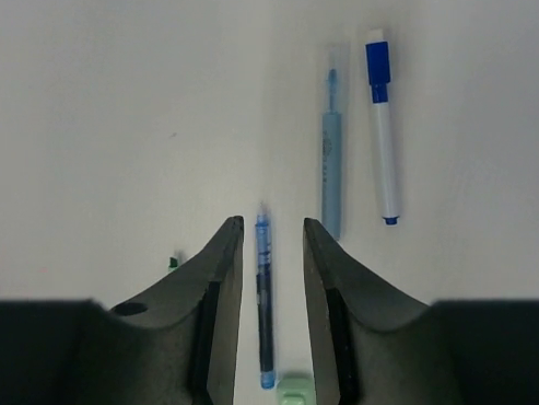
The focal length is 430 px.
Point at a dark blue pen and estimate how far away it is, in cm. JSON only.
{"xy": [264, 299], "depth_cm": 27.2}
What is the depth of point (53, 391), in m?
0.031
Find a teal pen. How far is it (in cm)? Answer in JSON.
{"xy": [331, 151], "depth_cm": 25.1}
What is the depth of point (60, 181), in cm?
29.3
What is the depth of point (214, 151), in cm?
27.1
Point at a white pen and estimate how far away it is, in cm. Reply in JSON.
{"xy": [382, 123], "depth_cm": 24.5}
